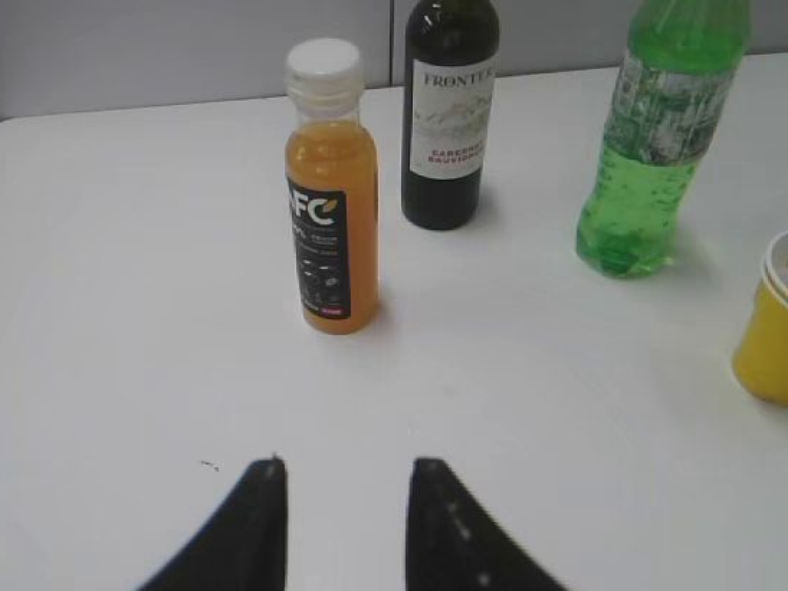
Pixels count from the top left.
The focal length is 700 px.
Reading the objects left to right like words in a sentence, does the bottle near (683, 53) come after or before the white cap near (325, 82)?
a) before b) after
b

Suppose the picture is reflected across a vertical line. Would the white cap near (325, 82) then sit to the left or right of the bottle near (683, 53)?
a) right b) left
a

